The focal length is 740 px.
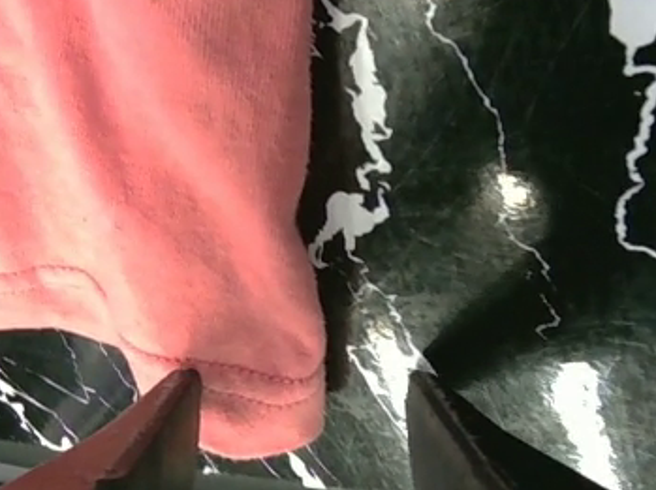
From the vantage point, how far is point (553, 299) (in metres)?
0.123

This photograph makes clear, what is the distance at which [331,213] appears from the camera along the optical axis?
0.134 meters

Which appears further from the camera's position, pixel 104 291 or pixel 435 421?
pixel 104 291

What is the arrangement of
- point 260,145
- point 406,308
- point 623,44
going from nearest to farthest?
1. point 623,44
2. point 260,145
3. point 406,308

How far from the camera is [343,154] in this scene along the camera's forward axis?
12.6 centimetres

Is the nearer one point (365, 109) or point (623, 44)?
point (623, 44)

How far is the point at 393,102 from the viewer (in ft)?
0.382

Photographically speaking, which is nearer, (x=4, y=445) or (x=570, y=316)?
(x=570, y=316)

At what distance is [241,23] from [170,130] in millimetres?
21

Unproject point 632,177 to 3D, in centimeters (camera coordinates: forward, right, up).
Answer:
(10.6, 4.3, 1.0)

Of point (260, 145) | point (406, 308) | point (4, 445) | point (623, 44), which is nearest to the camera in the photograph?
point (623, 44)

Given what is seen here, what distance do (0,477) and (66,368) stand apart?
0.415 ft

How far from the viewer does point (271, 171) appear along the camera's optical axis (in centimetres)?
12.1

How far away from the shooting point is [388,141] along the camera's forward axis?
4.76 inches

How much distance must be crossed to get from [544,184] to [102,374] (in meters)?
0.142

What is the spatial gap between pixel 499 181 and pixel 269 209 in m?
0.038

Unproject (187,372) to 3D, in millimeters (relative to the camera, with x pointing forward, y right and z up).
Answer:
(144, -28, -25)

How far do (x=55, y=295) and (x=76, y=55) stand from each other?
65mm

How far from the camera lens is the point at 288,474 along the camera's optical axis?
7.53 inches

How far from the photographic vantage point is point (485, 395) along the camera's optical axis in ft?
0.469

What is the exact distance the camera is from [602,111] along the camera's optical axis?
10.3 centimetres

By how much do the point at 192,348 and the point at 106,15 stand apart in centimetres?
6.4

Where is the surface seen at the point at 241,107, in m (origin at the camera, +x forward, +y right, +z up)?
(0.113, -0.013, 0.021)
